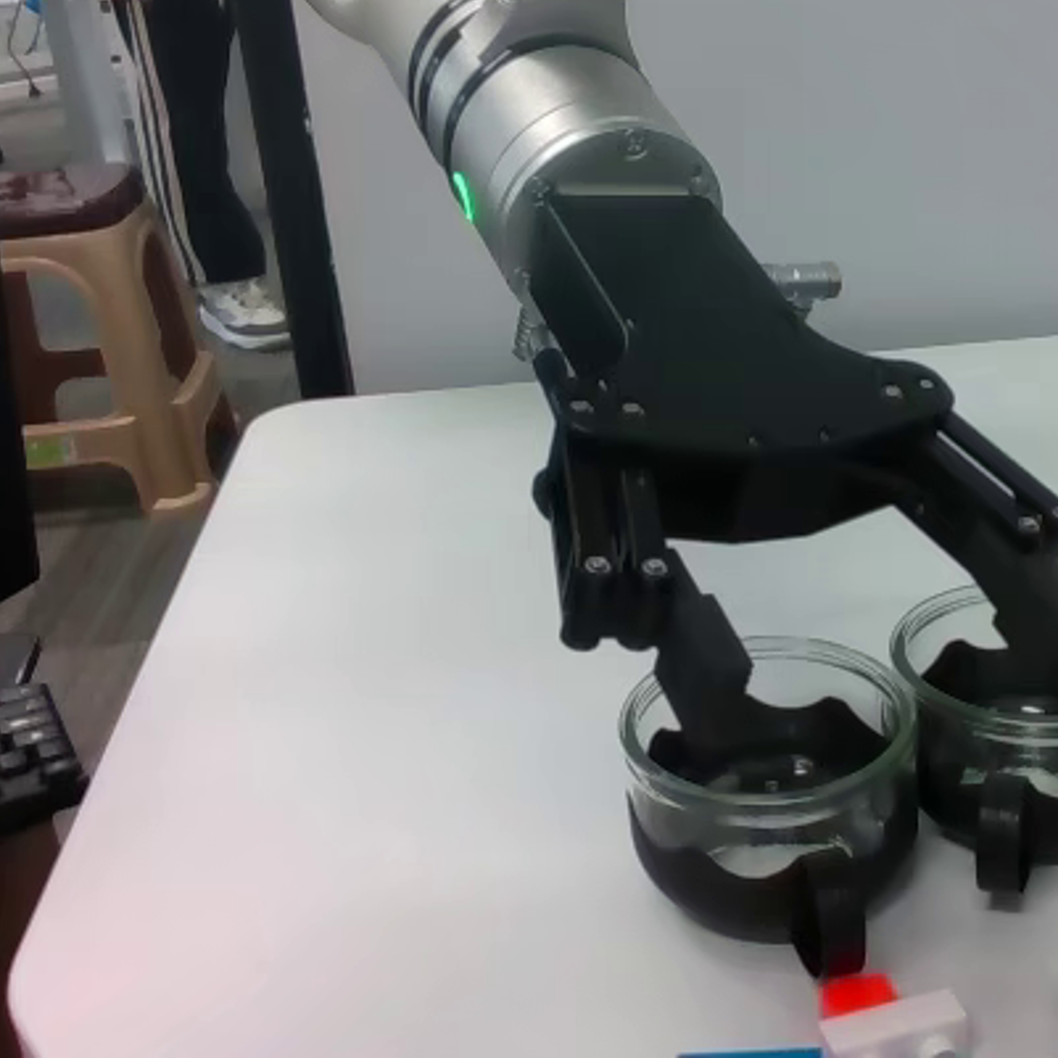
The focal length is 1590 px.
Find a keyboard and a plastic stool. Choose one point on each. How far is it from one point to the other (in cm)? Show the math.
Keyboard: at (9, 769), depth: about 80.7 cm
Plastic stool: at (77, 225), depth: about 231.9 cm
Offset in the image plane: about 76.5 cm
Depth offset = 231.9 - 80.7 = 151.2 cm
Straight-line distance = sqrt(offset in the image plane^2 + depth offset^2) = sqrt(76.5^2 + 151.2^2) = 169.5 cm
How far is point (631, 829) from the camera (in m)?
0.405
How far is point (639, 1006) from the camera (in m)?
0.380
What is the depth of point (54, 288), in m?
2.682
